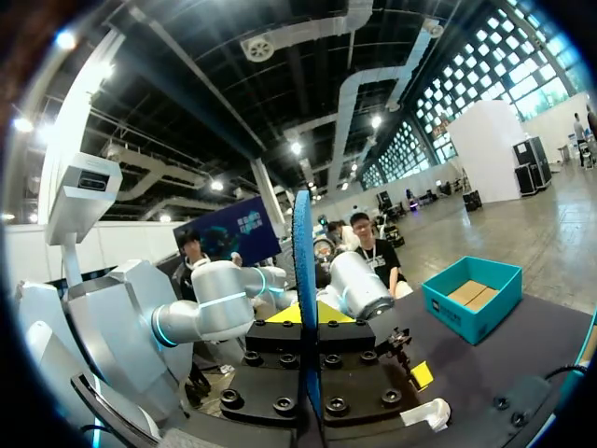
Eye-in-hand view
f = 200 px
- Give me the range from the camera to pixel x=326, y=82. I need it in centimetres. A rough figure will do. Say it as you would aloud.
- four hundred twenty-two centimetres
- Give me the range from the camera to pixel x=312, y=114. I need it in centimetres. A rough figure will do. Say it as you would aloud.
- five hundred forty-nine centimetres
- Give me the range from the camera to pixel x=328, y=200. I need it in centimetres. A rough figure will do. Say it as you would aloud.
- six hundred eighty-six centimetres
